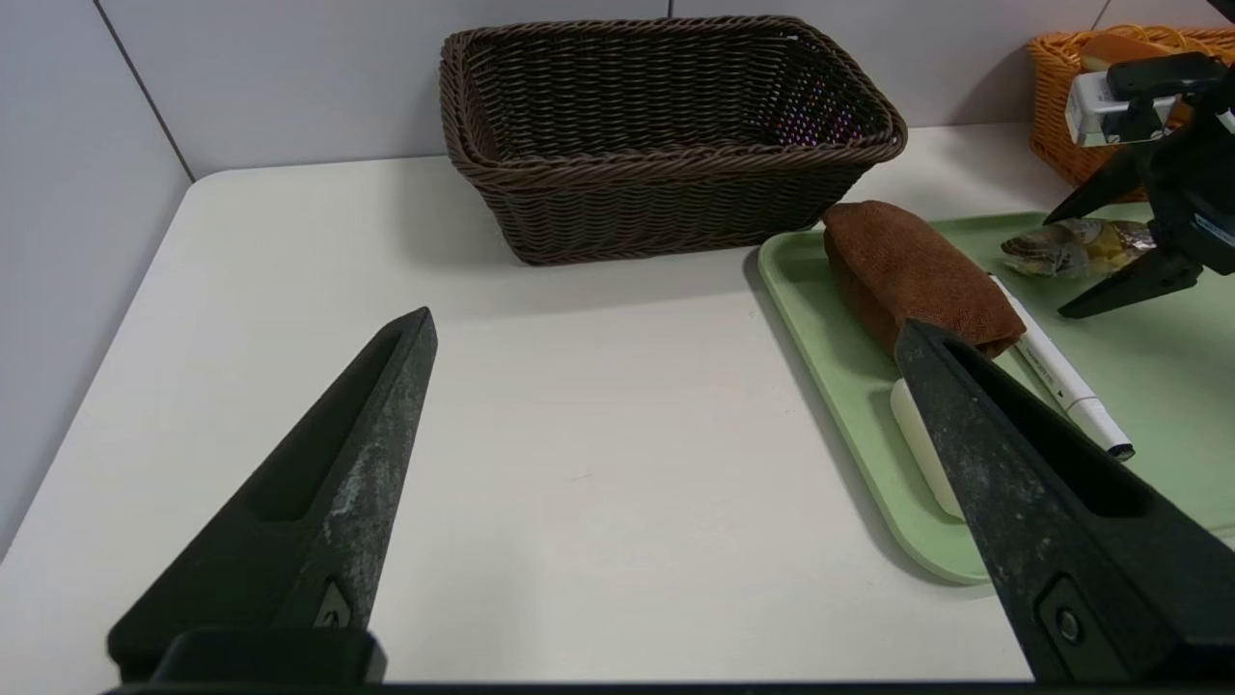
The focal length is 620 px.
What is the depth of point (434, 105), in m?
0.52
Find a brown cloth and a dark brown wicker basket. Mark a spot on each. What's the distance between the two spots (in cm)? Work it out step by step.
Brown cloth: pixel (907, 278), depth ≈ 36.1 cm
Dark brown wicker basket: pixel (662, 136), depth ≈ 54.8 cm
Offset across the image ≈ 19.6 cm
Depth offset = 54.8 − 36.1 = 18.7 cm
Straight-line distance = √(offset across the image² + depth offset²) = √(19.6² + 18.7²) = 27.1 cm
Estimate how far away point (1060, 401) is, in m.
0.37
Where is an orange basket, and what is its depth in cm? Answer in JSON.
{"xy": [1074, 160], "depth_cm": 54.0}
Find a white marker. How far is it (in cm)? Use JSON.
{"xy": [1074, 394], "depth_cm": 36.2}
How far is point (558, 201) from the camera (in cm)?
38.2
